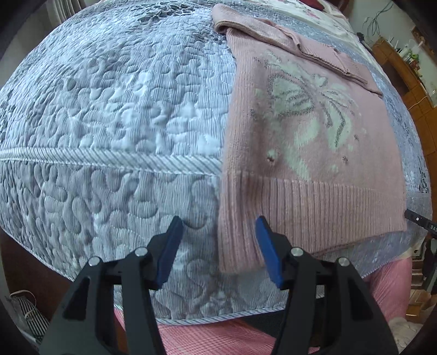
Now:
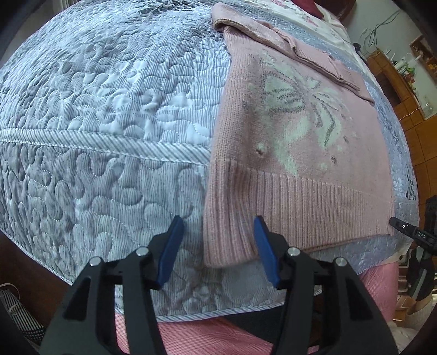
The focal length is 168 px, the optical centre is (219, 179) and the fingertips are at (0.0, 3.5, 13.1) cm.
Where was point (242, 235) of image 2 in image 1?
[255, 243]
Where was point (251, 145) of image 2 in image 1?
[262, 153]
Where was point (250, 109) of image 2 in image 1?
[258, 117]
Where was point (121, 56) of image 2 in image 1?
[125, 69]
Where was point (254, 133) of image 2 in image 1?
[264, 141]
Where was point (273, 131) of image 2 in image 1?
[283, 137]
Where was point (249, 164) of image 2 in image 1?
[261, 172]
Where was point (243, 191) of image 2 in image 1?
[256, 199]
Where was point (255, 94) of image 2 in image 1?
[263, 100]
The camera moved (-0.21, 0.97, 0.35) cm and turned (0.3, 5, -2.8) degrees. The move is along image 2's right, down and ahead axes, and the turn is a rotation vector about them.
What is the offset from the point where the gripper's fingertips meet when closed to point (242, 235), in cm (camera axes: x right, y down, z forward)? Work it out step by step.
Same point in image 1: (255, 243)
Lens distortion: small
Without the rotation = (255, 243) rotated by (-0.3, -5, 2.8) degrees = (237, 244)
Parallax in y = 244 - 235 = 9 px, too small to triangulate
Depth by eye: about 12.2 cm
Right of the camera: about 1.8 cm
Down from the camera: about 4.2 cm
From the fingertips = (right, down, depth) - fingertips = (1.8, 4.2, 12.2) - (0.0, 3.5, 13.1) = (1.8, 0.7, -0.9) cm
Between the fingers? yes
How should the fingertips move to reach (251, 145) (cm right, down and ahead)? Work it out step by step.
Same point in image 1: (262, 153)
Lens distortion: small
Without the rotation = (262, 153) rotated by (-0.3, -5, 2.8) degrees = (248, 156)
Parallax in y = 156 - 145 = 11 px
Pixels from centre = 156 - 179 = -23 px
Depth = (focal length * move down - pixels from centre * move ahead) / parallax = (168 * 0.97 - (-23) * 0.35) / 11 = (162.96 - (-8.05)) / 11 = 171.01 / 11 = 15.5 cm
Right of the camera: about 3.1 cm
Down from the camera: about -3.3 cm
From the fingertips = (right, down, depth) - fingertips = (3.1, -3.3, 15.5) - (0.0, 3.5, 13.1) = (3.1, -6.8, 2.4) cm
Between the fingers? no
